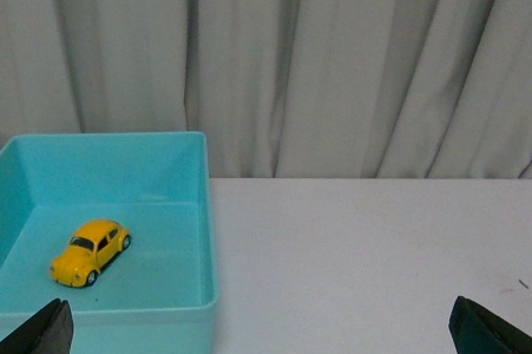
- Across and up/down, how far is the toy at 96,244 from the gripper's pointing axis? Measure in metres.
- The alignment correction needed for the toy at 96,244 in the end effector's frame is 0.12 m to the left and 0.20 m down.
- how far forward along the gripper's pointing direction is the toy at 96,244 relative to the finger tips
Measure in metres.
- The axial distance from the jaws to the toy at 96,244 is 0.31 m.
